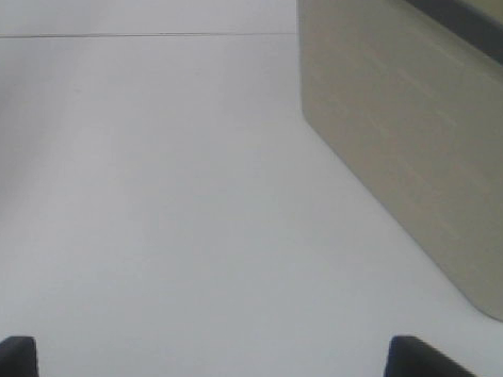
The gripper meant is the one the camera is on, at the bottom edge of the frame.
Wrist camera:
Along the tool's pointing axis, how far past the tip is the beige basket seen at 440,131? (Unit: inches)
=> 9.8 in
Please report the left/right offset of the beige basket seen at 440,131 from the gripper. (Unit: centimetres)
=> 15.6 cm to the right
